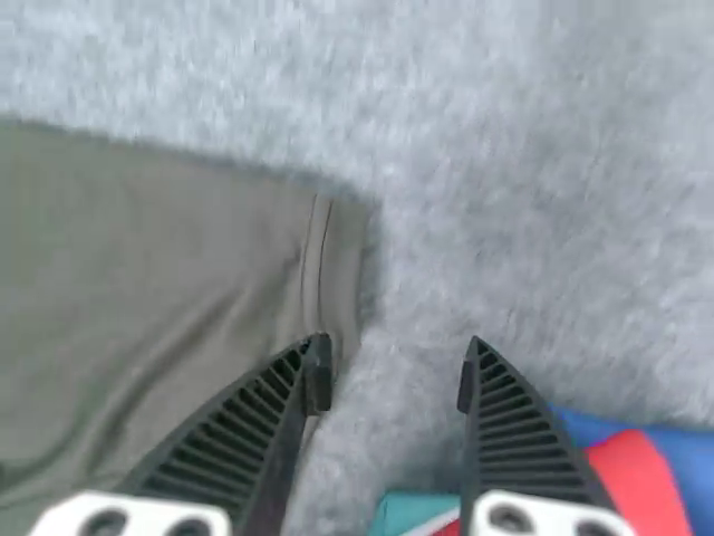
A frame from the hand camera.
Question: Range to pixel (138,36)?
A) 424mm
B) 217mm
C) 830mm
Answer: B) 217mm

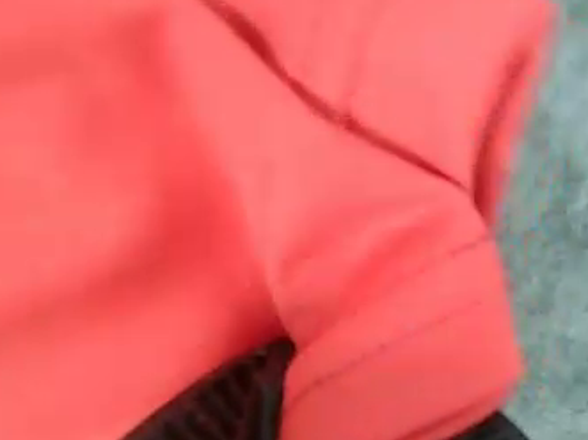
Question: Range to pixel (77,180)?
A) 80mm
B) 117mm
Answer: B) 117mm

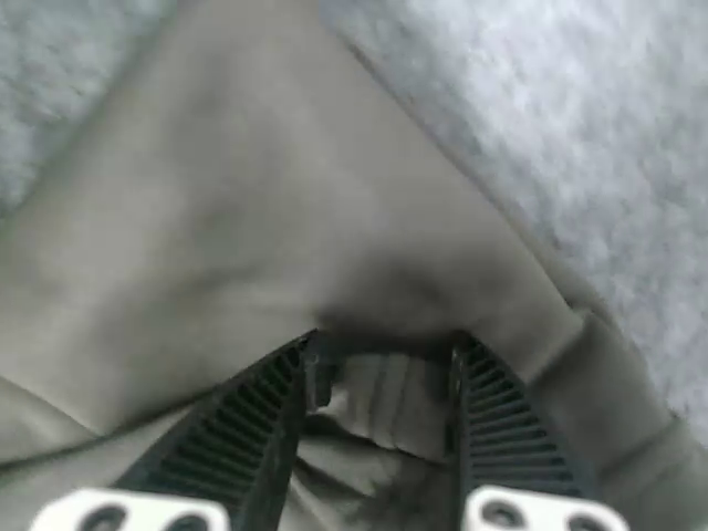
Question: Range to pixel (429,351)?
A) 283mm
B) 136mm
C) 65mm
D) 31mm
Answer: B) 136mm

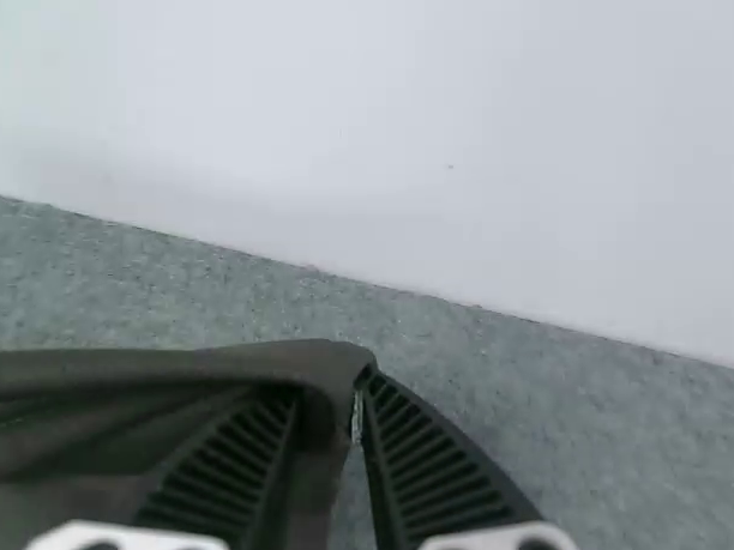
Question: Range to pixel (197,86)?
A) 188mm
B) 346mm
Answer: B) 346mm

